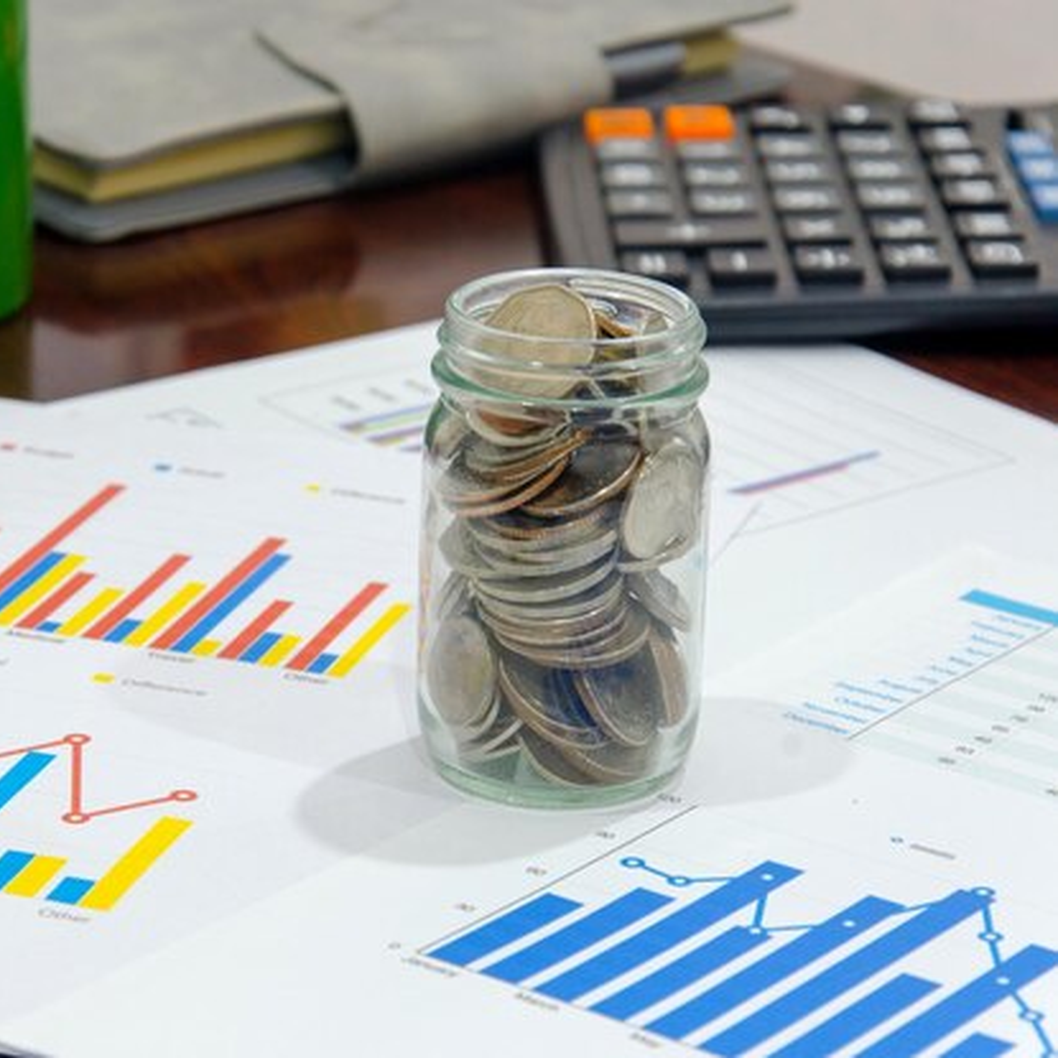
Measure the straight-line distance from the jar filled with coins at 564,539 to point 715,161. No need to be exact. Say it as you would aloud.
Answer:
Forty-two centimetres.
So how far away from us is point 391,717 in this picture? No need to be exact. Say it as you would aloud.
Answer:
Ninety-eight centimetres.
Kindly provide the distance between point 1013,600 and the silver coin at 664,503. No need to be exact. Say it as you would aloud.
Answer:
Seventeen centimetres.
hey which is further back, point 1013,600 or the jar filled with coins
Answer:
Point 1013,600.
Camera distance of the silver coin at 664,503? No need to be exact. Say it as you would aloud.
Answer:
Ninety-two centimetres.
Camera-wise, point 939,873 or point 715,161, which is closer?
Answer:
Point 939,873.
